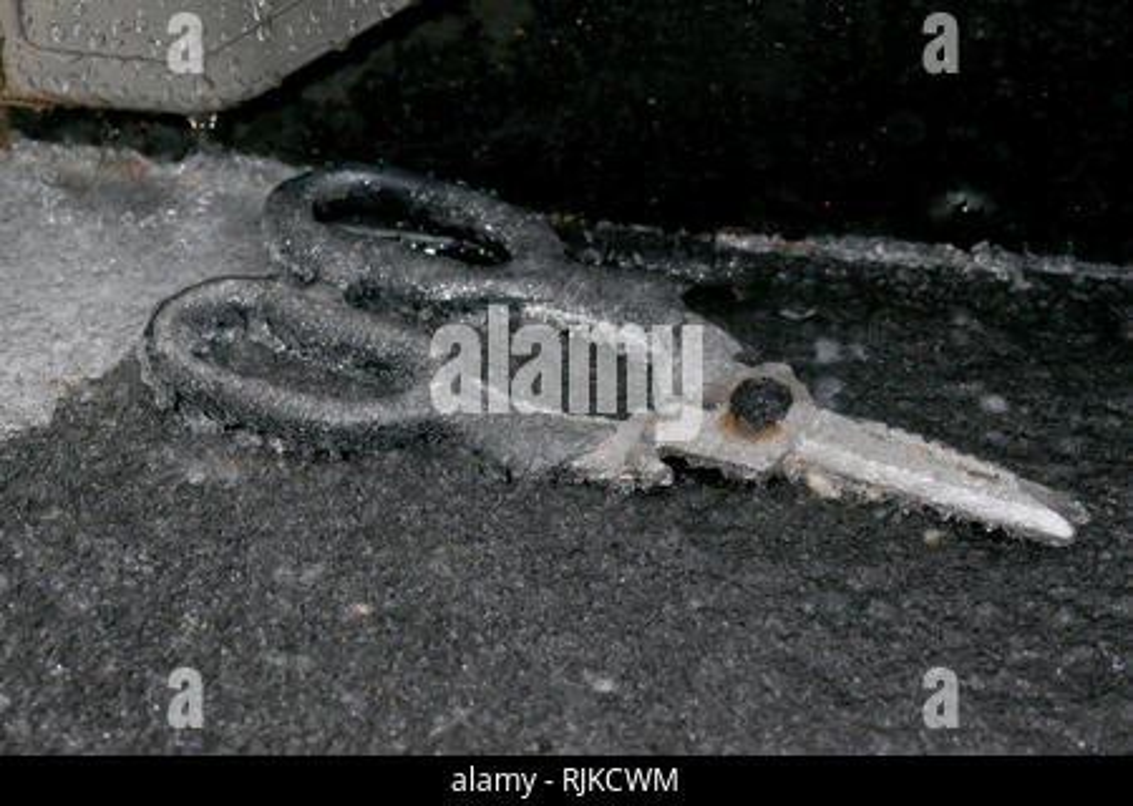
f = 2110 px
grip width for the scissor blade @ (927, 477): 1.2 cm.
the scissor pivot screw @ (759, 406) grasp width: 1.4 cm.
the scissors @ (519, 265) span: 19.9 cm.
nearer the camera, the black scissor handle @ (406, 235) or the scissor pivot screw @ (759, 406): The scissor pivot screw.
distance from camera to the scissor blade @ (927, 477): 42.0 cm.
